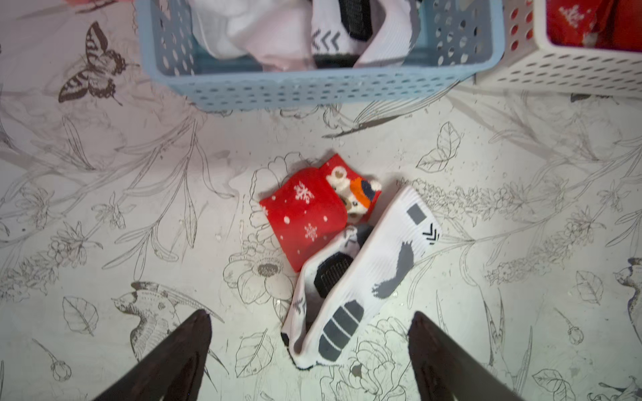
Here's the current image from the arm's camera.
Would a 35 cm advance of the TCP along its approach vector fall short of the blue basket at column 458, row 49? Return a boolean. False
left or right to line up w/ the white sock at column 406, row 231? Right.
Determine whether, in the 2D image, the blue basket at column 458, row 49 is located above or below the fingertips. Above.
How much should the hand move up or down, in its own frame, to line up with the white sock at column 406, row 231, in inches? Down 2.4 in.
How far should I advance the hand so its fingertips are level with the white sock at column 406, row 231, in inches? 5.8 in.
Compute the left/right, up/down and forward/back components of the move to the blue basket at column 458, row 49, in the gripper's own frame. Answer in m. Right 0.148 m, then up 0.110 m, then forward 0.200 m.
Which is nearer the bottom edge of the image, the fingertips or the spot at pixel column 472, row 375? The spot at pixel column 472, row 375.
